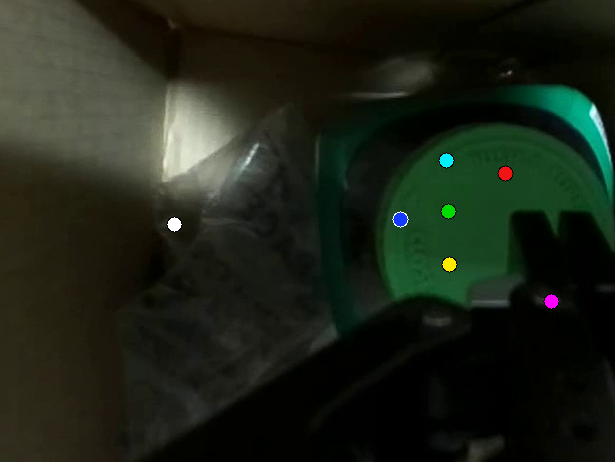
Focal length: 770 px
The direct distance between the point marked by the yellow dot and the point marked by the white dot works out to 6 in.
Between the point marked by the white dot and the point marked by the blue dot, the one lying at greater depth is the point marked by the white dot.
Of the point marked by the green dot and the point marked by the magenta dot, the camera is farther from the point marked by the green dot.
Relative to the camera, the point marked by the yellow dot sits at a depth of 7 in.
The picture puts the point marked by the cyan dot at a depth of 7 in.
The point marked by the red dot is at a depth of 7 in.
